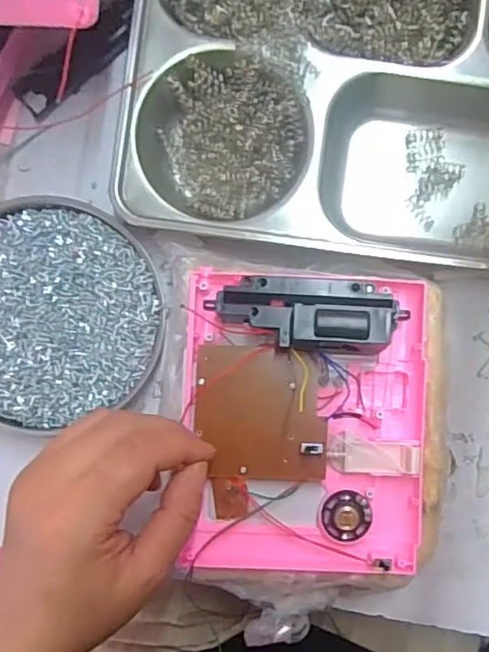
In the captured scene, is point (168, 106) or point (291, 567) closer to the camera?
point (291, 567)

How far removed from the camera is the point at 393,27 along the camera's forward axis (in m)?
0.353

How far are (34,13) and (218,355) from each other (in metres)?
0.187

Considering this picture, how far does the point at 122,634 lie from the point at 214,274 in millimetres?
262

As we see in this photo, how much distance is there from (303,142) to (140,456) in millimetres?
202

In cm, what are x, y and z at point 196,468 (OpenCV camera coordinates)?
(-2.3, 6.9, 28.4)

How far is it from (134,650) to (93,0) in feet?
1.305

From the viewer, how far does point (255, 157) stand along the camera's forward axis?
0.359m

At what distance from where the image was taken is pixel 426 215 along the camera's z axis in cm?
37.0

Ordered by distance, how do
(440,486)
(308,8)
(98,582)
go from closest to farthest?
1. (98,582)
2. (440,486)
3. (308,8)

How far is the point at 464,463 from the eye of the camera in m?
0.354

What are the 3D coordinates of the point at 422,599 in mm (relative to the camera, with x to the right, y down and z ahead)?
(110, 170, 344)

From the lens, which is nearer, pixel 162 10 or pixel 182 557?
pixel 182 557

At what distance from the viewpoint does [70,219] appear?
1.202ft

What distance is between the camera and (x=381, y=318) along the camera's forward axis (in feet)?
0.996

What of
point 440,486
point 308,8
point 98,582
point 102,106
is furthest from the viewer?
point 102,106

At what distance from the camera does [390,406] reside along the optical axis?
0.326 metres

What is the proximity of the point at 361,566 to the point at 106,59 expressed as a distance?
0.341 m

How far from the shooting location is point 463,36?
351 millimetres

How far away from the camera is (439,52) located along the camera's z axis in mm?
354

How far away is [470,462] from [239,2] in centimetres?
30.3

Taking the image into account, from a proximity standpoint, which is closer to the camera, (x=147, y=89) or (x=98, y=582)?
(x=98, y=582)

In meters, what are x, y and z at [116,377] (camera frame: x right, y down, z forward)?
(-0.074, 0.031, 0.356)
